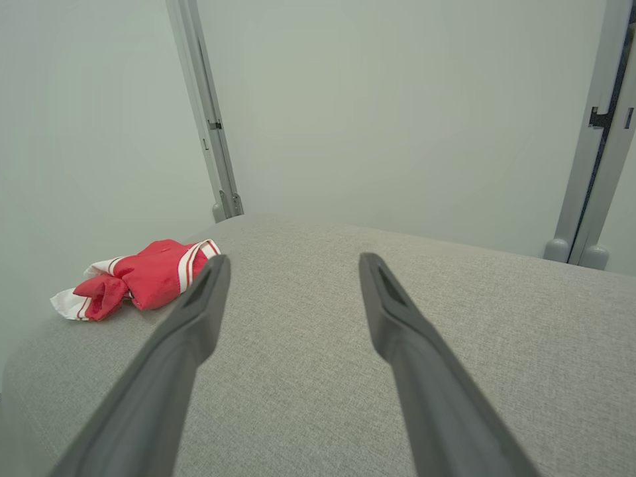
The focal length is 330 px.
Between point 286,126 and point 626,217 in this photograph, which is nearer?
point 626,217

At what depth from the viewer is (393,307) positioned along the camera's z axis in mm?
90

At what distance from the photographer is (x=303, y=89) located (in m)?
0.896

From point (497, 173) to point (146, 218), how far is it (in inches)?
35.17

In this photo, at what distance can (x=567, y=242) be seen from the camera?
28.79 inches

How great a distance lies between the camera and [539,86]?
2.107 feet

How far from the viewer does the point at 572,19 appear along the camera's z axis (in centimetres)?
57.7

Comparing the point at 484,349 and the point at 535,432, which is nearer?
the point at 535,432

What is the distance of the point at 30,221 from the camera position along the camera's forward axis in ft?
2.112

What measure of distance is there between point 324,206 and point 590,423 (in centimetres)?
84.2

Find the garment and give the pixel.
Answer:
(144, 278)

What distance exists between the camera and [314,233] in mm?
566

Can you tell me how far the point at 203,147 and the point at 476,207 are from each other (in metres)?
0.804

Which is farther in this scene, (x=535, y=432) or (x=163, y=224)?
(x=163, y=224)

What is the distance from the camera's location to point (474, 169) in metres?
0.766

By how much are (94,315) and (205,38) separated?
3.113ft

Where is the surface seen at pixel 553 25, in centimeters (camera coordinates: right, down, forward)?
(41.1, -37.2, 59.3)

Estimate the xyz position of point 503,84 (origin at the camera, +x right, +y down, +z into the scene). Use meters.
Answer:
(0.361, -0.302, 0.670)
